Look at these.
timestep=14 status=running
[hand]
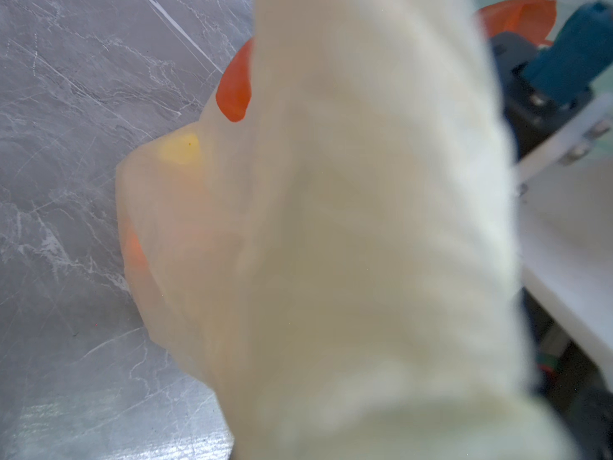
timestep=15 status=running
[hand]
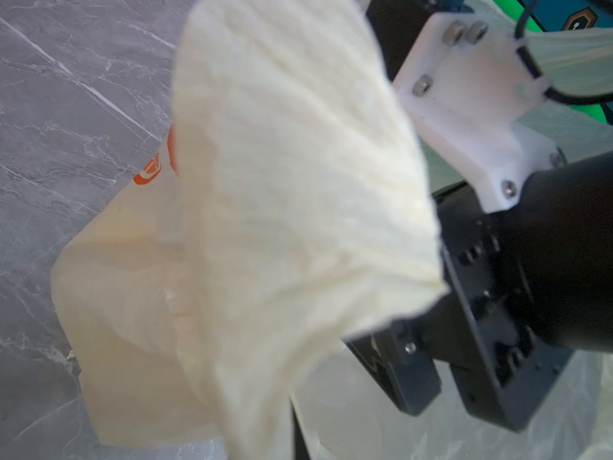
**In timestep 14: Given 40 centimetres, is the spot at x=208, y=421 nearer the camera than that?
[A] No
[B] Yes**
B

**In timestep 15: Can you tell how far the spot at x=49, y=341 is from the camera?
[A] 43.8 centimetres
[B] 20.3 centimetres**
B

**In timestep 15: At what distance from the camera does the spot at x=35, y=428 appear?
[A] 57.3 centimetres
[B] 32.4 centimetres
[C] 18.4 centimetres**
C

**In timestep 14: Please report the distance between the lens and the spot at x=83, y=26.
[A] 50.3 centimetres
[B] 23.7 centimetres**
B

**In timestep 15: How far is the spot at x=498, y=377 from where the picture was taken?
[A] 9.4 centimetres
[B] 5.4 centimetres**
A

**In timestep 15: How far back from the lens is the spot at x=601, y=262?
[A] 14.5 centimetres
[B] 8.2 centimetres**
B

